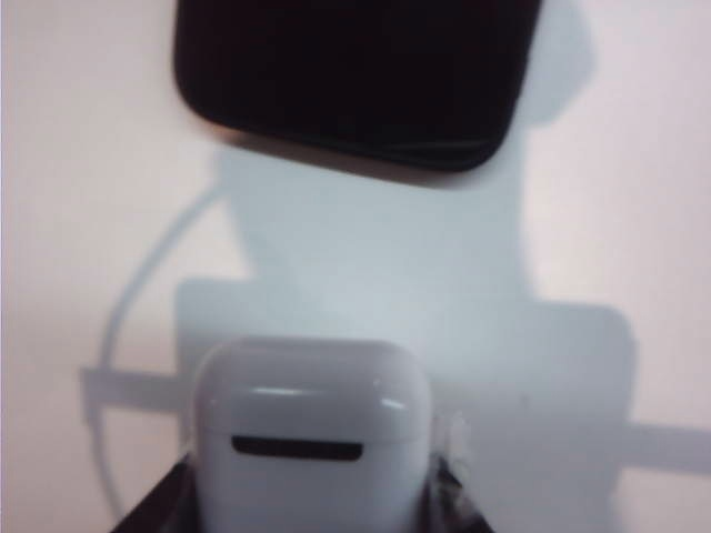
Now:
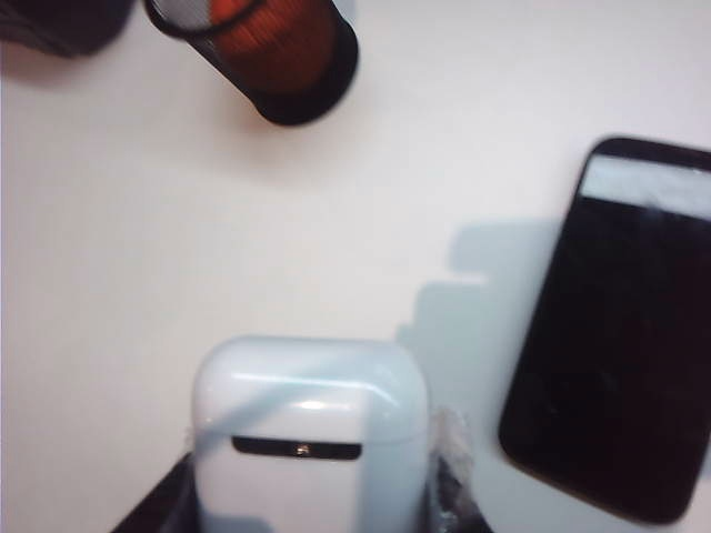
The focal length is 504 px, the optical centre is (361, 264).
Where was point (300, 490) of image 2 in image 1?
moved
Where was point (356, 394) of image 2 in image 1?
moved
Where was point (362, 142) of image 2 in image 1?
out of view
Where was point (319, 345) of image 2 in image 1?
moved
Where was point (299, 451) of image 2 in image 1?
moved
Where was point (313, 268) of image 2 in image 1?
out of view
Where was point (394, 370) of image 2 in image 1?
moved
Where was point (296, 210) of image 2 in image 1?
out of view
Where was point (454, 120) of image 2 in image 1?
out of view
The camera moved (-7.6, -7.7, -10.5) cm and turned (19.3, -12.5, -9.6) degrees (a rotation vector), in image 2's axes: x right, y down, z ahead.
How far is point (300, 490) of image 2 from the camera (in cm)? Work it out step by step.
Same point in image 1: it moved, so can't triangulate
Estimated depth ≈ 8.6 cm
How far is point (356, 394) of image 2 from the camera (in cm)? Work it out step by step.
Same point in image 1: it moved, so can't triangulate
Estimated depth ≈ 8.7 cm
